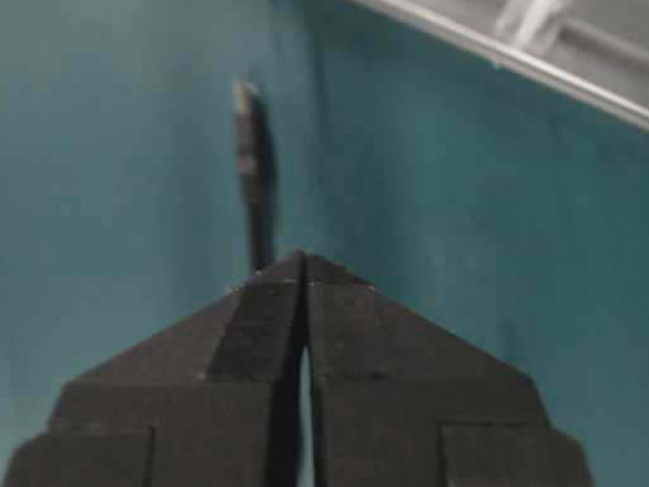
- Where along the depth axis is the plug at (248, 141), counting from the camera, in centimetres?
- The camera is 33.2 cm from the plug at (248, 141).
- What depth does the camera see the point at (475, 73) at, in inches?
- Looks like 12.7 in.
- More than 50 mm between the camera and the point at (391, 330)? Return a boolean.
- true
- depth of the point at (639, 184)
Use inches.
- Depth: 12.5 in.
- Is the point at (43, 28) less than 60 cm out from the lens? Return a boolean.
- true
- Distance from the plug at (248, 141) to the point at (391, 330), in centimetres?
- That's roughly 23.9 cm.
